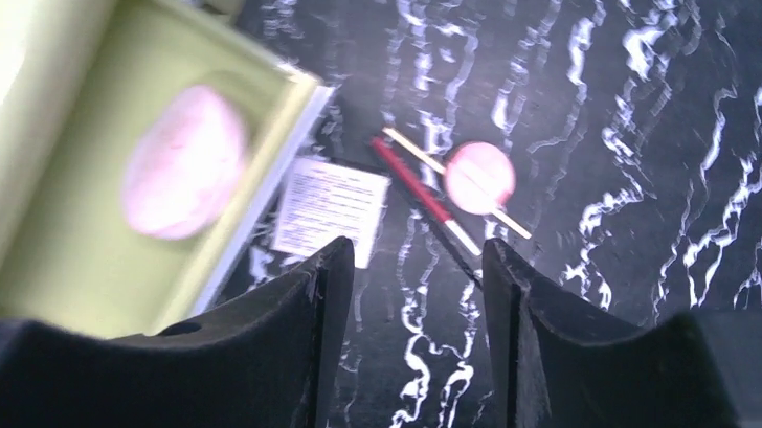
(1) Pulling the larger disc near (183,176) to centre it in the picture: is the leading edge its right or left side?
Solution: right
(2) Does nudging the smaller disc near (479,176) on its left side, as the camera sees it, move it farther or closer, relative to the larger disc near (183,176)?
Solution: farther
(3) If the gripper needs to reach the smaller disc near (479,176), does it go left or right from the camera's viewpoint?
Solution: right
